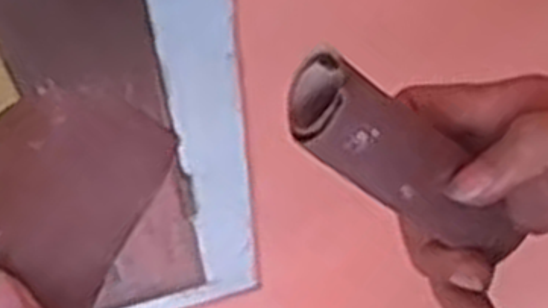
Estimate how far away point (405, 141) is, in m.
0.40
